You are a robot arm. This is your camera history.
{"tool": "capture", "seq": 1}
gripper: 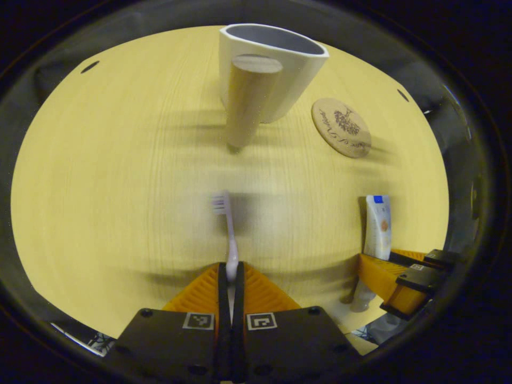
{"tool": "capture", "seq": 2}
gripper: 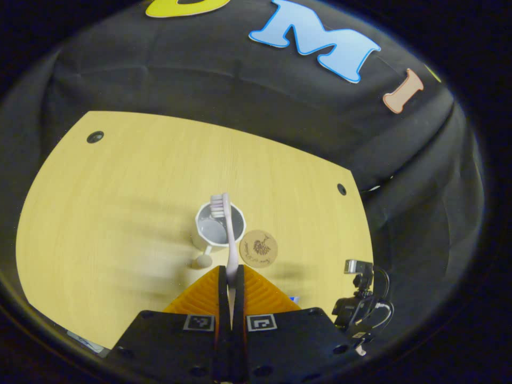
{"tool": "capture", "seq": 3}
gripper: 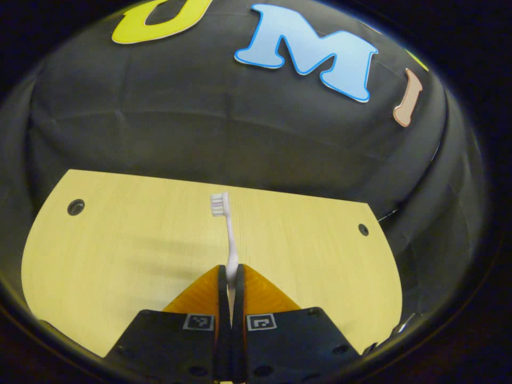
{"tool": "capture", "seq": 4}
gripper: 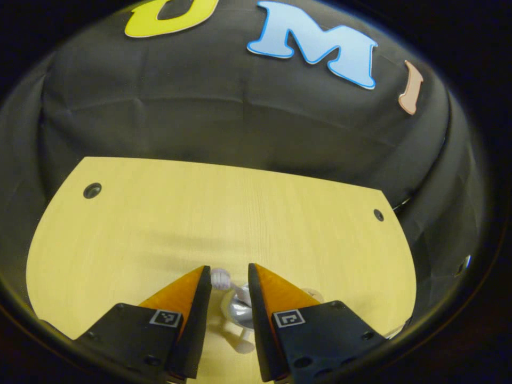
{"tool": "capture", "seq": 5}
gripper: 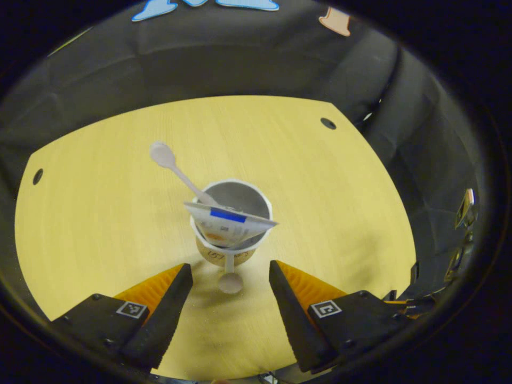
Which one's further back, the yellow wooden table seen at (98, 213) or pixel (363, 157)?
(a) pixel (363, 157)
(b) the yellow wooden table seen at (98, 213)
(a) pixel (363, 157)
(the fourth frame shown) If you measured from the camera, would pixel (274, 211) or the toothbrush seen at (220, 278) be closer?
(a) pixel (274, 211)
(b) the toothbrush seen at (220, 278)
(b) the toothbrush seen at (220, 278)
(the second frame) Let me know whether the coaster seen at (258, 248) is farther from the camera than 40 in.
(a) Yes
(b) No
(b) No
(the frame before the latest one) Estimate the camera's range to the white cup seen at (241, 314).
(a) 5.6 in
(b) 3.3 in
(a) 5.6 in
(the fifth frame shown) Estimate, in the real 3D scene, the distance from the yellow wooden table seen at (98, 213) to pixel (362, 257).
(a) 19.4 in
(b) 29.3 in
(a) 19.4 in
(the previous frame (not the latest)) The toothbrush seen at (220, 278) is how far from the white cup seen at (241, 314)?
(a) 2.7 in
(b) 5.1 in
(a) 2.7 in
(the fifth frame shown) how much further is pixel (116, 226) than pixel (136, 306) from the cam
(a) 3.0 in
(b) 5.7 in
(b) 5.7 in
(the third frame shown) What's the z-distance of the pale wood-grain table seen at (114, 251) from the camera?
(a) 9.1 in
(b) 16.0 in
(a) 9.1 in
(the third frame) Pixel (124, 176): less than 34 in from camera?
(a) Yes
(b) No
(a) Yes
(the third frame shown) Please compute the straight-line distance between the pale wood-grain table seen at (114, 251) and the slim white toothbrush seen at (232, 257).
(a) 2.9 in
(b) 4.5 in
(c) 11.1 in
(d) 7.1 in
(c) 11.1 in
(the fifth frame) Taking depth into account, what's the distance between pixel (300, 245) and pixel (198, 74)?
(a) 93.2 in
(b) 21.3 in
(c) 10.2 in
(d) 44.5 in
(b) 21.3 in
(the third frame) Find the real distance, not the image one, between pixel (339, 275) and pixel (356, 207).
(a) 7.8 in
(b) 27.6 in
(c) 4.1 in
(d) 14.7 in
(d) 14.7 in
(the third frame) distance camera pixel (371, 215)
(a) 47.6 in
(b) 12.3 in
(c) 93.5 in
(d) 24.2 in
(d) 24.2 in
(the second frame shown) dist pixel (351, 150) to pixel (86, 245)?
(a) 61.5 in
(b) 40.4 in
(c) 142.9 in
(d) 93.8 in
(b) 40.4 in
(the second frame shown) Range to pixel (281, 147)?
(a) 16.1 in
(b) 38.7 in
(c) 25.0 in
(c) 25.0 in
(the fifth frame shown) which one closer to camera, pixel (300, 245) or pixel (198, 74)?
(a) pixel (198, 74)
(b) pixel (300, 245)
(b) pixel (300, 245)
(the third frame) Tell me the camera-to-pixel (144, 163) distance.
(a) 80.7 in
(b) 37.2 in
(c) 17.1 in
(c) 17.1 in
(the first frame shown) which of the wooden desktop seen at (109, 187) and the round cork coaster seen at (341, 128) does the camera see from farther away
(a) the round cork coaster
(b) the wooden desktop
(a) the round cork coaster
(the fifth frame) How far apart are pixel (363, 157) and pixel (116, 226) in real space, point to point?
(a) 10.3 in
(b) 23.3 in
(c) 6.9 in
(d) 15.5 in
(b) 23.3 in
